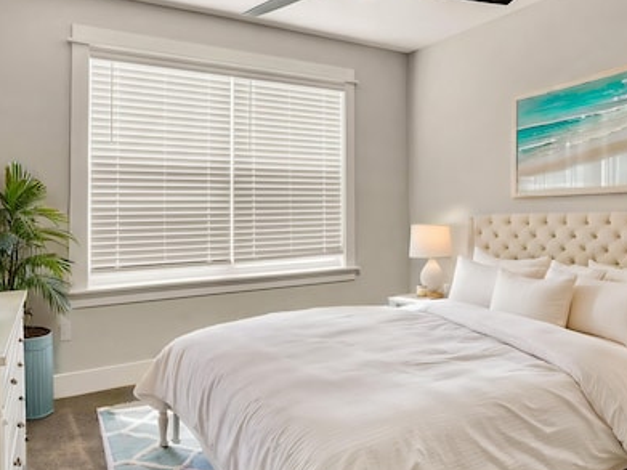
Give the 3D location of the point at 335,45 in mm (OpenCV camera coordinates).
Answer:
(213, -1719, 4741)

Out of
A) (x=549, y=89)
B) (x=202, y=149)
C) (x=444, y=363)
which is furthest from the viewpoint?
(x=202, y=149)

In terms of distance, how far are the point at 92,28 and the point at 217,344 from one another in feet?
8.32

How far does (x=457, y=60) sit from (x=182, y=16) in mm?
2290

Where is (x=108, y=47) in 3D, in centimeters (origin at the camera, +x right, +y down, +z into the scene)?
(-143, -133, 386)

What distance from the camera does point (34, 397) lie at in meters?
3.42

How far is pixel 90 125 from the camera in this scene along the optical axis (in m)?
3.88

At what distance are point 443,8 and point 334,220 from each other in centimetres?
202

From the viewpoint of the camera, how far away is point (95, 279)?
395cm

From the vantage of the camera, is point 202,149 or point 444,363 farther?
point 202,149

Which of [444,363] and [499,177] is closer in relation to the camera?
[444,363]

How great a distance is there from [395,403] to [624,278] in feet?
6.19

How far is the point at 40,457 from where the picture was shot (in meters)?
2.93

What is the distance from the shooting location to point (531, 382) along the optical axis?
1990mm

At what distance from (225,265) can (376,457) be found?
9.76 feet

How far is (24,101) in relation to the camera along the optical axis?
368 cm

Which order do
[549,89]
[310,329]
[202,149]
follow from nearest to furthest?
[310,329] → [549,89] → [202,149]

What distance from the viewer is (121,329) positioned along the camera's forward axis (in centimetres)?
400

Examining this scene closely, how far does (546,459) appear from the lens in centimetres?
183

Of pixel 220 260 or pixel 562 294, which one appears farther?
pixel 220 260

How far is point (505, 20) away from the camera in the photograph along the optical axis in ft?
13.0

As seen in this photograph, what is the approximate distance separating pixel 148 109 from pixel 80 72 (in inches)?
19.3

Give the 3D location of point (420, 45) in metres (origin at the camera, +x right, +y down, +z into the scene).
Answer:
(1.02, -1.78, 4.84)
